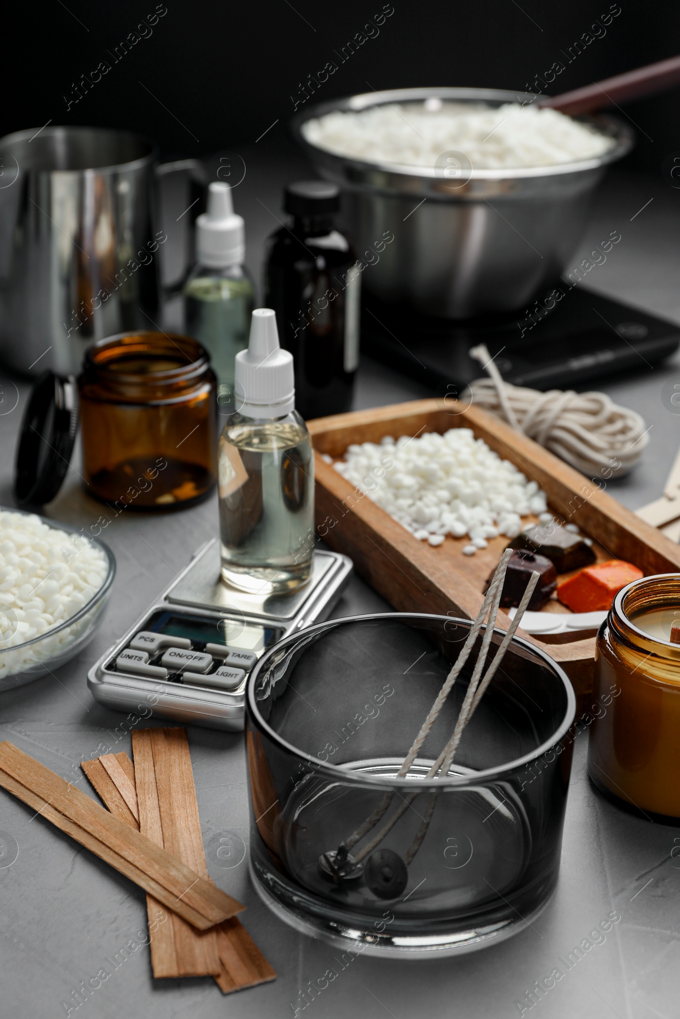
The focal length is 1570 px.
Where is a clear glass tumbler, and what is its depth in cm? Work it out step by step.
Position in the image: (443, 824)
Endpoints: (314, 629), (494, 941)
Apparent span = √((494 − 314)² + (941 − 629)²) = 360 px
Physical span ≈ 11.4 cm
Distance = focal length × physical span / apparent span = 1570 × 11.4 / 360 = 49.7 cm
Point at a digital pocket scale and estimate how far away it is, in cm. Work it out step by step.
Position in the image: (208, 642)
Endpoints: (98, 701), (351, 563)
Apparent span = √((351 − 98)² + (701 − 563)²) = 288 px
Physical span ≈ 10.6 cm
Distance = focal length × physical span / apparent span = 1570 × 10.6 / 288 = 57.8 cm
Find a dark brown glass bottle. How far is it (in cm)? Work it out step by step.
Position in the image: (315, 299)
Endpoints: (305, 181), (325, 413)
Apparent span = √((325 − 305)² + (413 − 181)²) = 233 px
Physical span ≈ 10.9 cm
Distance = focal length × physical span / apparent span = 1570 × 10.9 / 233 = 73.4 cm
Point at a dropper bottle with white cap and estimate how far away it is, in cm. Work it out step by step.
Position in the image: (266, 473)
Endpoints: (262, 308), (268, 593)
Apparent span = √((268 − 262)² + (593 − 308)²) = 285 px
Physical span ≈ 10.9 cm
Distance = focal length × physical span / apparent span = 1570 × 10.9 / 285 = 60.0 cm
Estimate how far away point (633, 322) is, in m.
0.837
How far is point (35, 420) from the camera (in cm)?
67.6
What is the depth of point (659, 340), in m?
0.818
